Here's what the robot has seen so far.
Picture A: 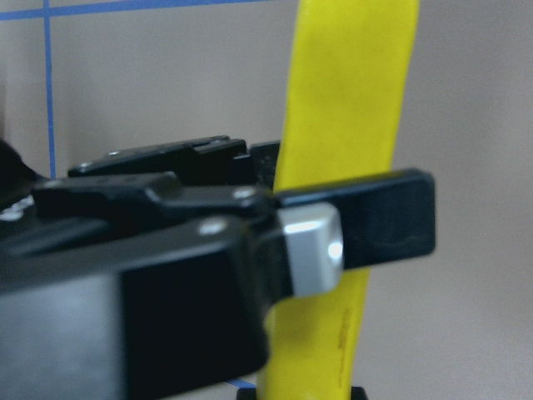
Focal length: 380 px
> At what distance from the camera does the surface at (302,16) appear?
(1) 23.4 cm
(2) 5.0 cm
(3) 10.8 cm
(3)
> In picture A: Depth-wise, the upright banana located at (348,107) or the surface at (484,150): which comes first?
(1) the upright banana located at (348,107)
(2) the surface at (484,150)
(1)
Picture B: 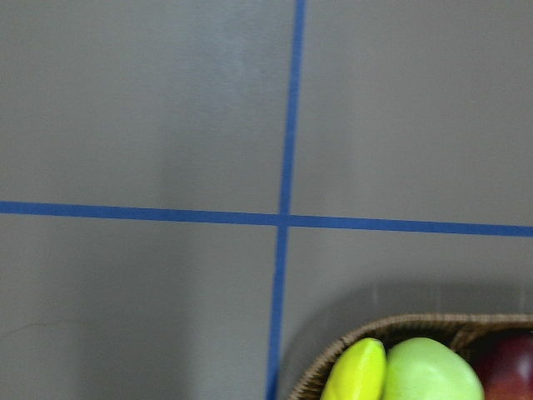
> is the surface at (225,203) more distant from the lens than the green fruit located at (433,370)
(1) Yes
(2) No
(1)
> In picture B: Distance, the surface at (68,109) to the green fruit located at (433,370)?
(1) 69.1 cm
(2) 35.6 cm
(2)
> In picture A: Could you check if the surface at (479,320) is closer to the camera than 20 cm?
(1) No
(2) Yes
(1)
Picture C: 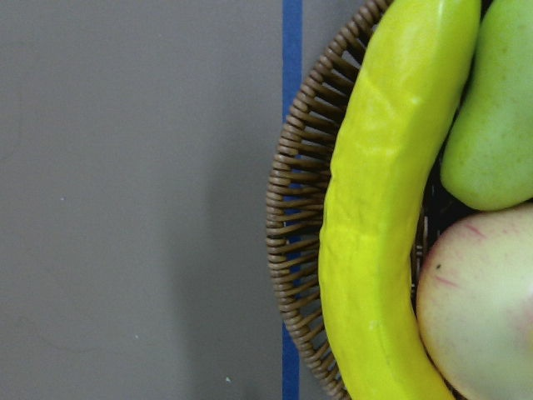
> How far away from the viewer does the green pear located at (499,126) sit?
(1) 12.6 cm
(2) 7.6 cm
(1)
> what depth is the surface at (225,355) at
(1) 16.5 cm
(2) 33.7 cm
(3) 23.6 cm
(3)
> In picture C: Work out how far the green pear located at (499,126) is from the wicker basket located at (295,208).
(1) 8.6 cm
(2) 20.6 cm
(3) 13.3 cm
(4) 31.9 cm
(1)
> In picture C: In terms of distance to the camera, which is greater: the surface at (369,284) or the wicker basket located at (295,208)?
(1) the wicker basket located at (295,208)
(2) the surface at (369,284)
(1)
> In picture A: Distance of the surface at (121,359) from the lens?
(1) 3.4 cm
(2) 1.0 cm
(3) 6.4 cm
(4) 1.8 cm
(3)
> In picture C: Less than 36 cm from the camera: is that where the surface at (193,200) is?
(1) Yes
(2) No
(1)
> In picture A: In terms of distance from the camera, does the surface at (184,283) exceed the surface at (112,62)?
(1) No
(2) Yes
(1)
